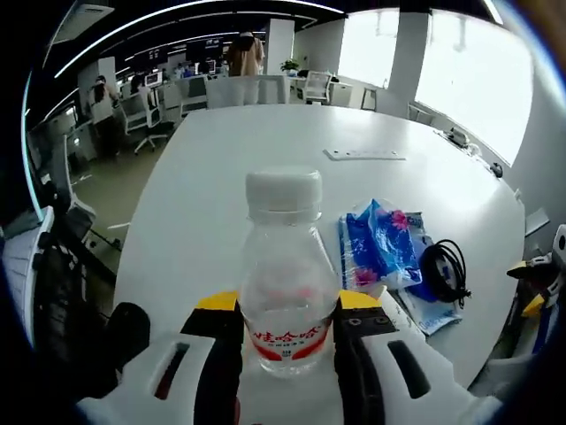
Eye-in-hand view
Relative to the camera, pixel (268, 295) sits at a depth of 7.5 centimetres.
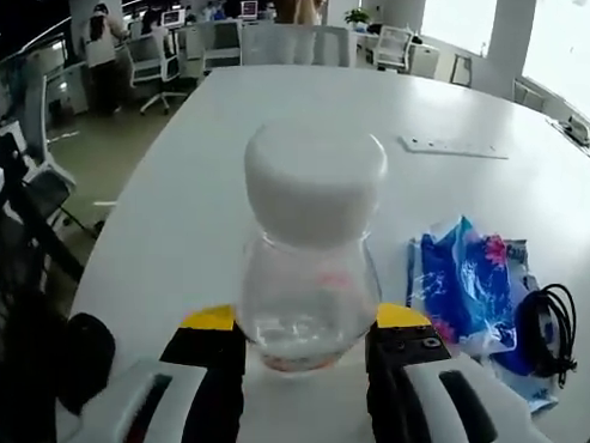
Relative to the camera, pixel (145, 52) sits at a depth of 178.4 centimetres.
